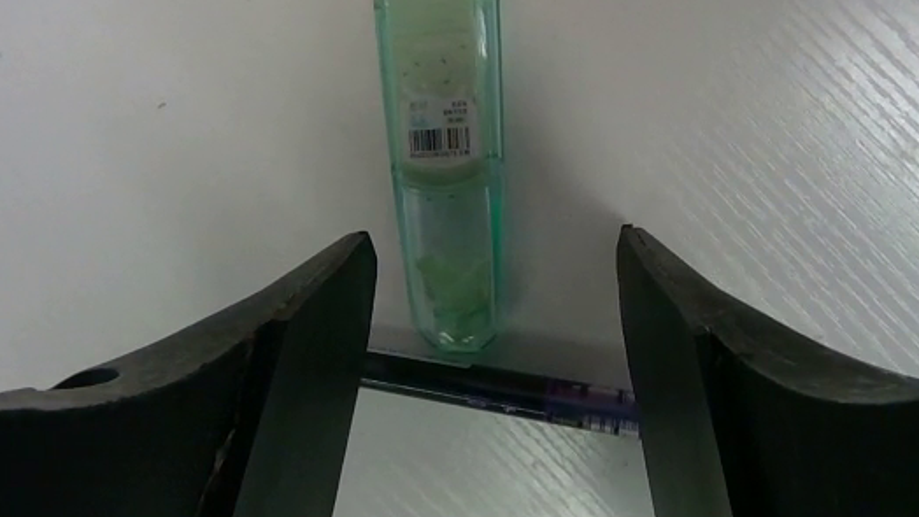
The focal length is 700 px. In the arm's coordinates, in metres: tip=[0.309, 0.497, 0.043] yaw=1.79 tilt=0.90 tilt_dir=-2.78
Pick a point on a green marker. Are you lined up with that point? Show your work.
Green marker: pixel (446, 169)
Spot straight below the gripper: (495, 245)
Gap right in the picture ≈ -0.010 m
Gap up in the picture ≈ 0.016 m
Picture right, in the arm's axes = (cos(yaw), sin(yaw)) = (cos(1.79), sin(1.79)) = (-0.217, 0.976)
Picture up, in the arm's axes = (-sin(yaw), cos(yaw)) = (-0.976, -0.217)
Move = gap right * picture right + gap up * picture up = -0.010 * (-0.217, 0.976) + 0.016 * (-0.976, -0.217) = (-0.013, -0.013) m
Target = tip + move = (0.309, 0.497) + (-0.013, -0.013) = (0.296, 0.484) m
Length of the move = sqrt((-0.013)^2 + (-0.013)^2) = 0.018 m
Lined up (within 0.02 m)? 0.018 < 0.02, so yes
